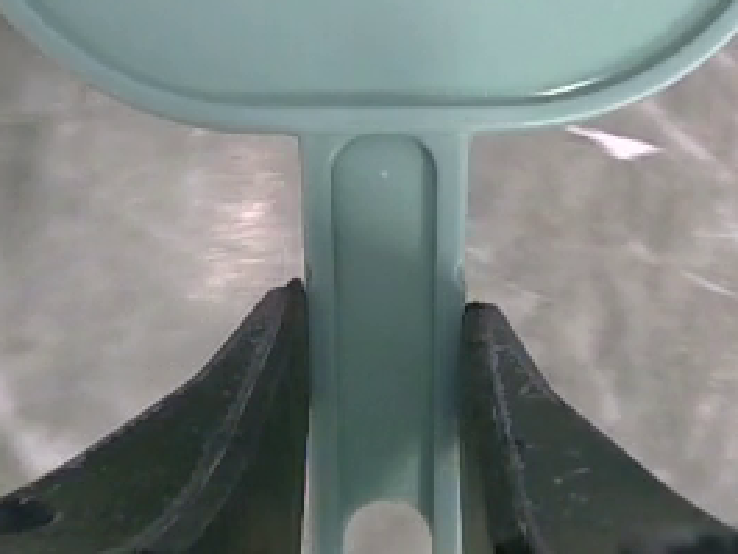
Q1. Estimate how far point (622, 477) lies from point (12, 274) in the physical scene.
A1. 8.4 in.

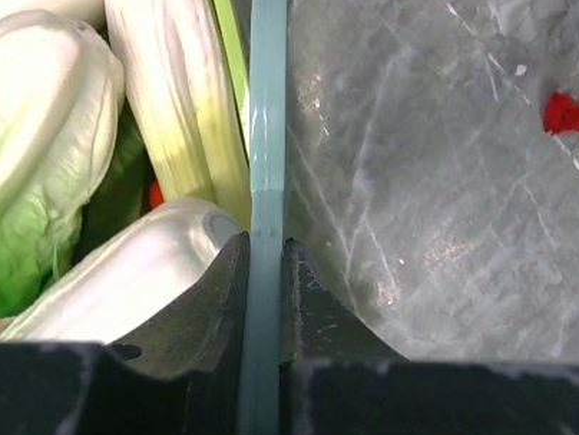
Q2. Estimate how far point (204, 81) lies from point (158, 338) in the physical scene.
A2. 8.8 in.

